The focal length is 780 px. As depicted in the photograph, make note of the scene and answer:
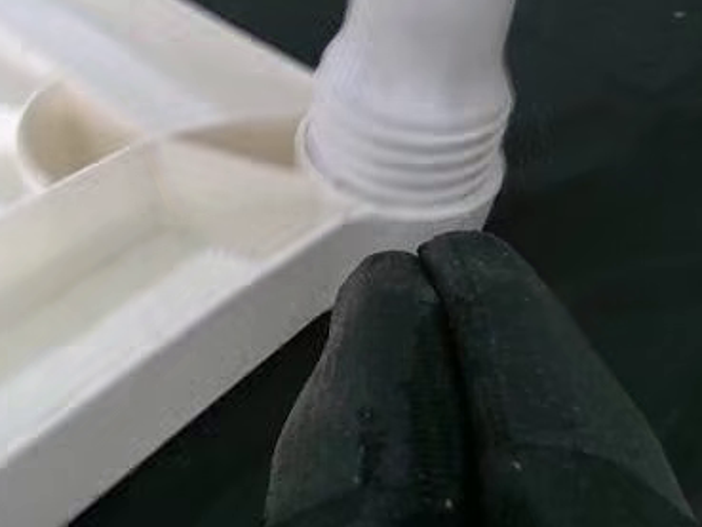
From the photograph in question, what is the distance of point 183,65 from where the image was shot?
0.26 m

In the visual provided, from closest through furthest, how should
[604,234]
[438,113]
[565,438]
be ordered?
[565,438]
[438,113]
[604,234]

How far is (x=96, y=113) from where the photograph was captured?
241 mm

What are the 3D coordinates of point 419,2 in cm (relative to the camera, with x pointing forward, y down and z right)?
(17.7, -6.1, 1.6)

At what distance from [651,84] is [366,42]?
21.8cm

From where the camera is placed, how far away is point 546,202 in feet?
0.93

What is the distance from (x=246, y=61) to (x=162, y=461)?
0.12 metres

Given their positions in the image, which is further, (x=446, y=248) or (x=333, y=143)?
(x=333, y=143)

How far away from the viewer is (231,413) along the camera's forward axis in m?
0.21

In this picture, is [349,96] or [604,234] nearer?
[349,96]

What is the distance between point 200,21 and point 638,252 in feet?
0.56

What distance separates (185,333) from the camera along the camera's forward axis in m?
0.19

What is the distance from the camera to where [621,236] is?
274 mm

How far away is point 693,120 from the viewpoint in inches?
13.23

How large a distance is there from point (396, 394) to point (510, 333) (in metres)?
0.01

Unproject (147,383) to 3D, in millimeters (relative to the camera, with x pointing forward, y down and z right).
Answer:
(185, 28, -47)

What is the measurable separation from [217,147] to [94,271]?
4.9 centimetres

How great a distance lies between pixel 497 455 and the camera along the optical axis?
0.206ft

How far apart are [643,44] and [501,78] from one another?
0.22m

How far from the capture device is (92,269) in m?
0.21

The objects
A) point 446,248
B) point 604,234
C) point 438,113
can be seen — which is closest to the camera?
point 446,248

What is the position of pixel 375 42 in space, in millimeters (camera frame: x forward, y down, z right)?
(189, -55, 6)

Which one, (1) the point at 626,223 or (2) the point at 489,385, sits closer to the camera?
(2) the point at 489,385
